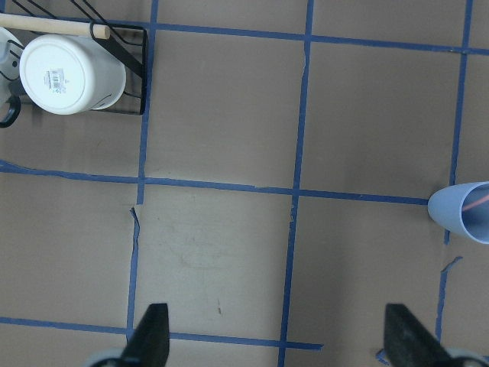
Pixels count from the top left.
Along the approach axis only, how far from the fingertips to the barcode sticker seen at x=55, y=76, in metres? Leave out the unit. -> 0.251
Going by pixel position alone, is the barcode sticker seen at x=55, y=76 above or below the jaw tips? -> above
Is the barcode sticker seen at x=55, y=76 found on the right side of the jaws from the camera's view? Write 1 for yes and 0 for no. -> 0
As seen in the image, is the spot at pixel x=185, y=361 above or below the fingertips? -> below
